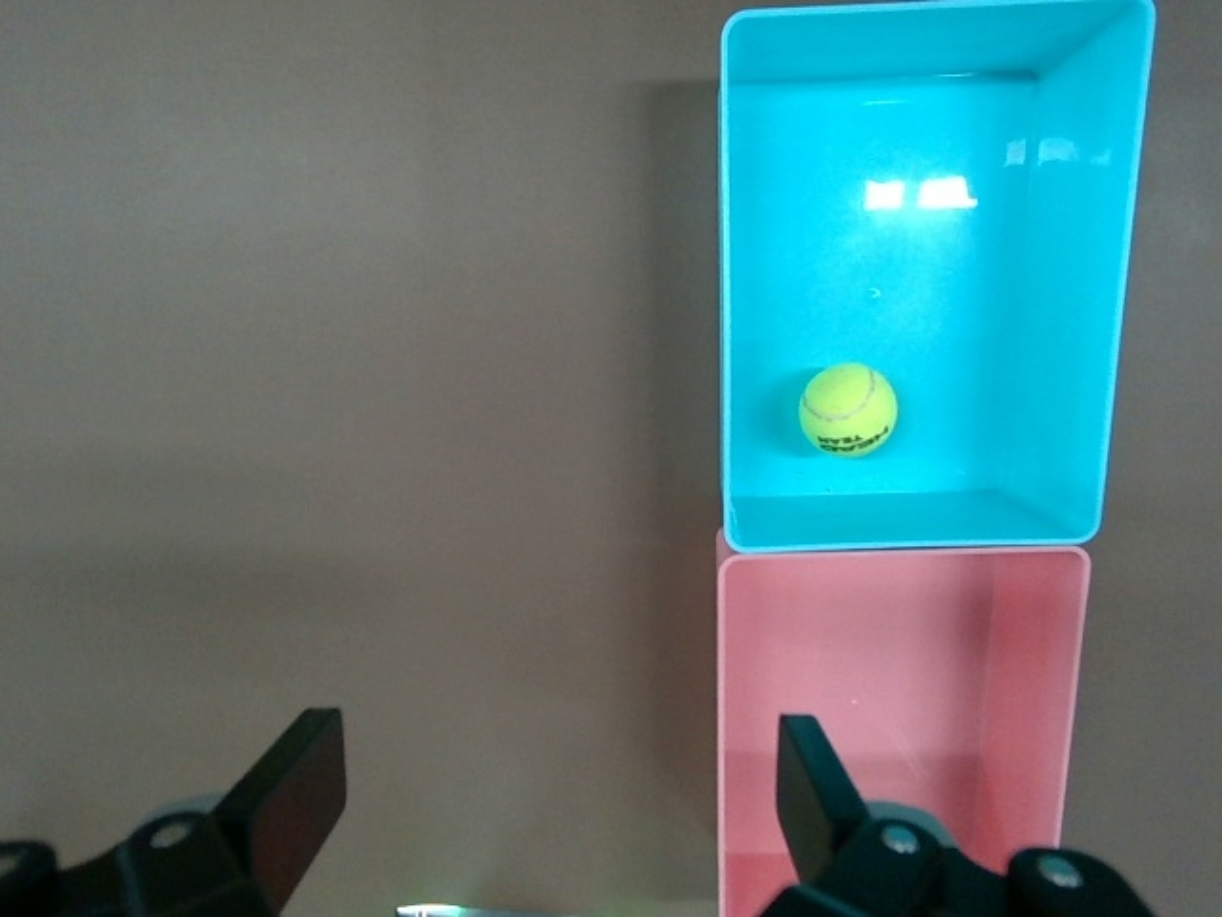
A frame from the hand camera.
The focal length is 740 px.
Checking: how far is the blue bin near 930,157 from my camera right now? I need it in m. Leave out the unit. 0.514
Find which of the pink bin near 930,660 and the tennis ball lies farther from the camera. pink bin
Before I pick it up, is the tennis ball wider than 0.03 m? (Y/N) Y
distance from the tennis ball near 846,411 to the pink bin near 930,660? I need it in m. Leave out the unit. 0.232
